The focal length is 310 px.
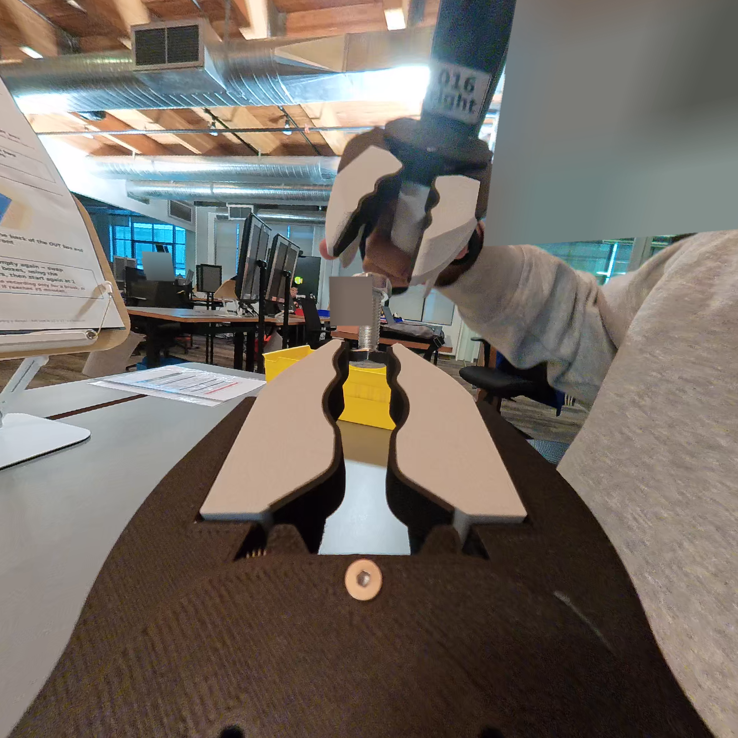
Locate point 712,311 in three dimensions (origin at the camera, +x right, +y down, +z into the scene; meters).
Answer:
(0.222, -0.037, 0.200)

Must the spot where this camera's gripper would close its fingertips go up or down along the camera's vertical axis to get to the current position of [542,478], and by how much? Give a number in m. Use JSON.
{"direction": "down", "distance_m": 0.034}

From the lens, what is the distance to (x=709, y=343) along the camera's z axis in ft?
0.638

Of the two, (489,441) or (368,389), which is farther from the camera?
(368,389)

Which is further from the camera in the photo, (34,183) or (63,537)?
(34,183)

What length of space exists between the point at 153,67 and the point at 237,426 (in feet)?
12.145

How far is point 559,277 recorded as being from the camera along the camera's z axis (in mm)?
310

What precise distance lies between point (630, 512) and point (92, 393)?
0.777 meters

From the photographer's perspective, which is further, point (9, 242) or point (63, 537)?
point (9, 242)

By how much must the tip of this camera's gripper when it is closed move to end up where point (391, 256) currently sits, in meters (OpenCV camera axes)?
(0.019, -0.078, 0.096)

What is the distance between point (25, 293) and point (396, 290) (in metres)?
0.400

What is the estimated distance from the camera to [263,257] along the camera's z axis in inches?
51.55

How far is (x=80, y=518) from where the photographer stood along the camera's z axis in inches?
10.77

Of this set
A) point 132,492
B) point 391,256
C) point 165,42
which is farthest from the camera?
point 165,42

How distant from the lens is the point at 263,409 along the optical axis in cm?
9.1

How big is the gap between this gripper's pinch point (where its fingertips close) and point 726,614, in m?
0.211

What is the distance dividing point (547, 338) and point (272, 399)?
32.0 centimetres

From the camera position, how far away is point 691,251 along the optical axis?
240mm

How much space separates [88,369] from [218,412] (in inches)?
92.57

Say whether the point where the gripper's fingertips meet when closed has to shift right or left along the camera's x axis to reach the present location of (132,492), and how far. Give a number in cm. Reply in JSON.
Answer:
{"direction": "left", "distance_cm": 24.0}

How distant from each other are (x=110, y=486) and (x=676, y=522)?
0.467 meters

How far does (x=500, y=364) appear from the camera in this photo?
257.5cm

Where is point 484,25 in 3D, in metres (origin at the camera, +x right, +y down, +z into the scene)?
(0.063, -0.186, 0.168)

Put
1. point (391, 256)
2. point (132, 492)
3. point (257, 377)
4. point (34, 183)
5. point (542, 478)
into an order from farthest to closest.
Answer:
point (257, 377) > point (34, 183) > point (132, 492) > point (391, 256) > point (542, 478)

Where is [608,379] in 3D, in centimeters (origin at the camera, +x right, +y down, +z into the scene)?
(20.2, 0.9, 26.1)

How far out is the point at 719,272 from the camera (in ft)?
0.683

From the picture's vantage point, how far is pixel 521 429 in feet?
9.476
